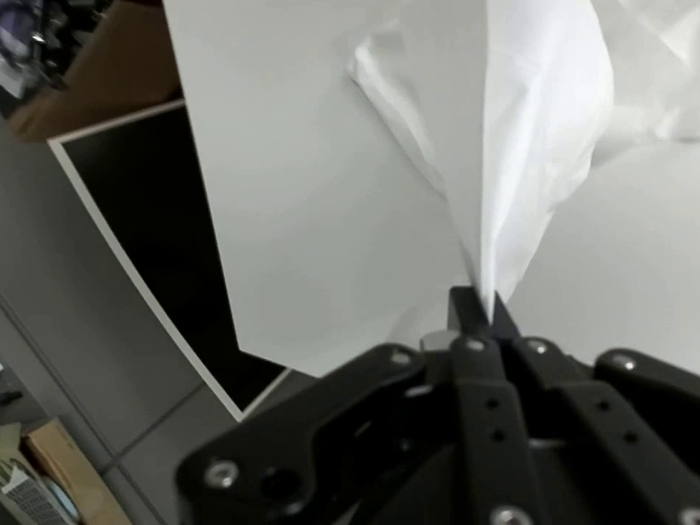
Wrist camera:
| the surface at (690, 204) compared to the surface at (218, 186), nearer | The surface at (690, 204) |
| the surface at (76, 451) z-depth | 1.109 m |
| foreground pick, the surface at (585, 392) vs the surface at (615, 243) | The surface at (585, 392) |
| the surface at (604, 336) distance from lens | 0.464 m |
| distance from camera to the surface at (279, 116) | 0.543 m |
